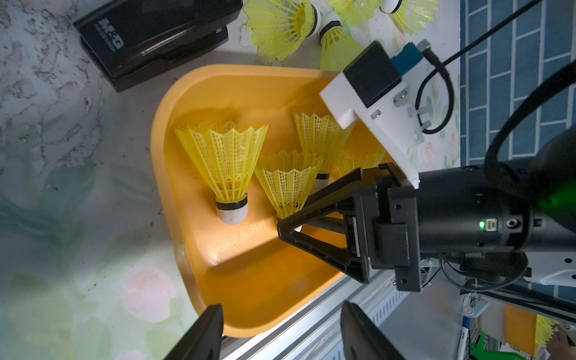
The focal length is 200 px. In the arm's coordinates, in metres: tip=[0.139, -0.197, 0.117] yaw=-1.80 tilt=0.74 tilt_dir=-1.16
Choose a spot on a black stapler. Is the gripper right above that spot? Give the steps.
Black stapler: at (141, 38)
Where the gripper would land: (212, 247)
Gap right in the image: about -0.048 m
Gap up in the image: about 0.134 m
Image right, in the arm's axes = (cos(yaw), sin(yaw)) = (cos(-1.80), sin(-1.80)) = (-0.227, -0.974)
Image up, in the arm's axes = (-sin(yaw), cos(yaw)) = (0.974, -0.227)
Move = gap right * image right + gap up * image up = -0.048 * (-0.227, -0.974) + 0.134 * (0.974, -0.227) = (0.141, 0.016) m
Target = tip + move = (0.139, -0.197) + (0.141, 0.016) = (0.280, -0.181) m
Distance to move = sqrt(0.141^2 + 0.016^2) = 0.142 m
Lined up (within 0.02 m)? 0.142 >= 0.02, so no
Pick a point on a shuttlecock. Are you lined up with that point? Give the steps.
Shuttlecock: at (223, 148)
Where the gripper would land: (212, 247)
Gap right in the image: about -0.008 m, ignoring height (the point only appears right of the landing spot because of the viewpoint)
Gap up in the image: about 0.075 m
Image right, in the arm's axes = (cos(yaw), sin(yaw)) = (cos(-1.80), sin(-1.80)) = (-0.227, -0.974)
Image up, in the arm's axes = (-sin(yaw), cos(yaw)) = (0.974, -0.227)
Move = gap right * image right + gap up * image up = -0.008 * (-0.227, -0.974) + 0.075 * (0.974, -0.227) = (0.075, -0.009) m
Target = tip + move = (0.139, -0.197) + (0.075, -0.009) = (0.214, -0.206) m
Distance to move = sqrt(0.075^2 + (-0.009)^2) = 0.076 m
Lined up (within 0.02 m)? 0.076 >= 0.02, so no
